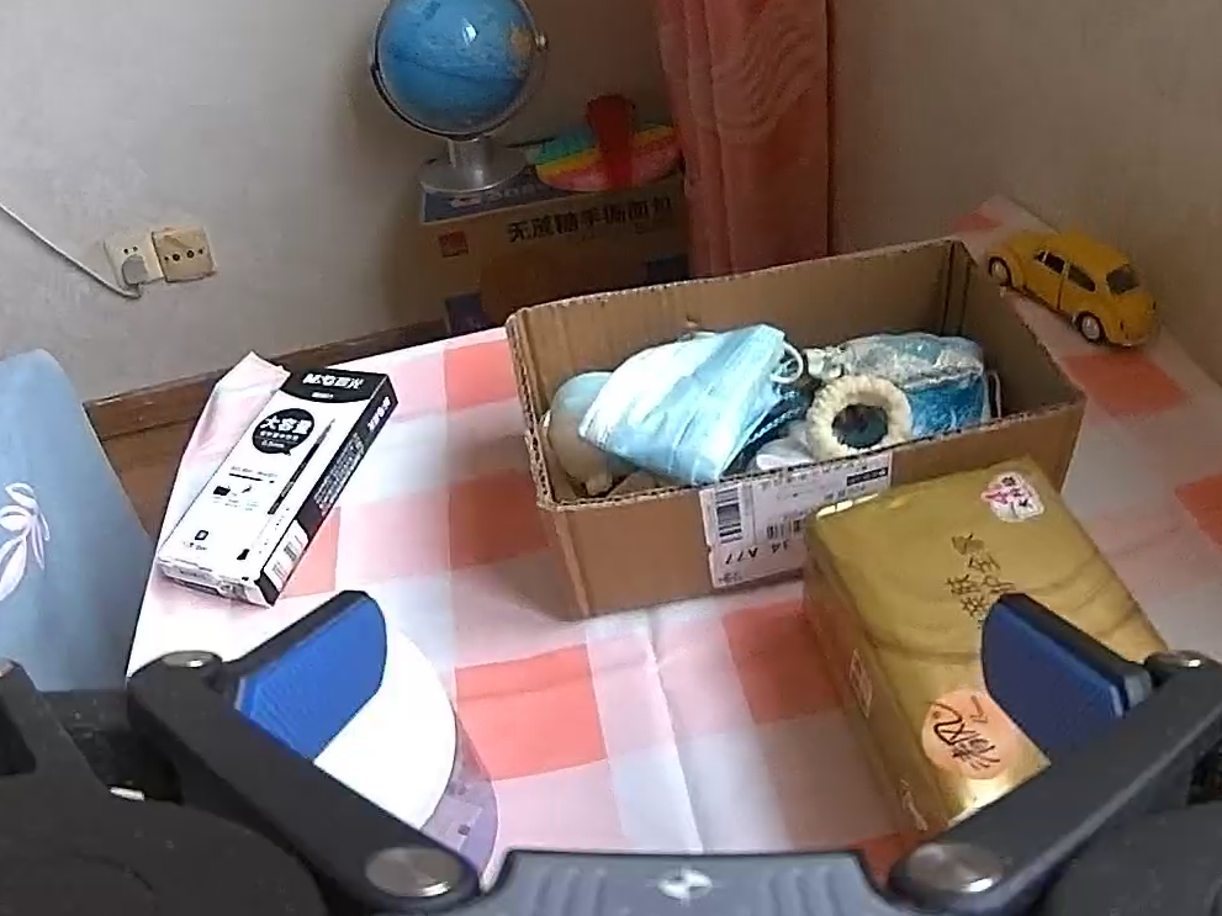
I'm wondering how far the globe at 458,47 is from the gold tissue pack at 903,576. Measure in mm.
908 mm
Is the breadth of the blue face mask at 677,408 smaller than 92 mm? Return a boolean.
true
Which one is more distant from the lens: the globe at 458,47 or the blue face mask at 677,408?
the globe
The cardboard box at 635,547 — depth? Measure in mm.
345 mm
Depth of the gold tissue pack at 903,576 from the viewer? Measure in mm.
298 mm
